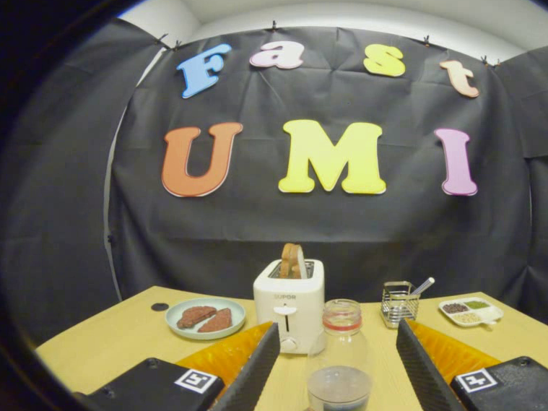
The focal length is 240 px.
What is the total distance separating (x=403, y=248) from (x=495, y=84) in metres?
1.193

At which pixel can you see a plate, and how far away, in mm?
(206,318), 487 mm

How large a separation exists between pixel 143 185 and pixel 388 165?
2.970 ft

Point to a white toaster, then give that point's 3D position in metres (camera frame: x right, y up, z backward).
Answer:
[289,305], at (0.017, -0.182, -0.347)

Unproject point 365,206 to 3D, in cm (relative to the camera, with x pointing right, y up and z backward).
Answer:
(27.9, -0.1, -68.8)

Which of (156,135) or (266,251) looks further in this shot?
(156,135)

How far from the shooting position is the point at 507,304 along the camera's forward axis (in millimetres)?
537

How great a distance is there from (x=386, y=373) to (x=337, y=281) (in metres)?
0.423

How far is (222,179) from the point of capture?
783mm

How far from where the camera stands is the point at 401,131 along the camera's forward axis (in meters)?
0.718

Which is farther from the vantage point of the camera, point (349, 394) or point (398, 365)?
point (398, 365)

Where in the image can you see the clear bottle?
(339, 381)

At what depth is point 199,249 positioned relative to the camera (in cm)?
75.9

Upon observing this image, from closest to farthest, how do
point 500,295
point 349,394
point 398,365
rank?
point 349,394 < point 398,365 < point 500,295

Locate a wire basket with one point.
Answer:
(399, 303)

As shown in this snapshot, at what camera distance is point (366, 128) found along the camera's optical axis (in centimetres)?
73.8

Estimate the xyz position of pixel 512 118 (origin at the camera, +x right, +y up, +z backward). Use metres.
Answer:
(1.080, 0.577, -0.622)

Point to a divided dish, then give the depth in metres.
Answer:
(470, 311), 0.380 metres

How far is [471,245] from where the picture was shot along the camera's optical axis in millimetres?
609

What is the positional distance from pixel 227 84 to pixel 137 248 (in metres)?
0.816

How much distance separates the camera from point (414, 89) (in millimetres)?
743

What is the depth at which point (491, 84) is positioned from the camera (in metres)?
0.672

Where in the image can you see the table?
[107, 349]
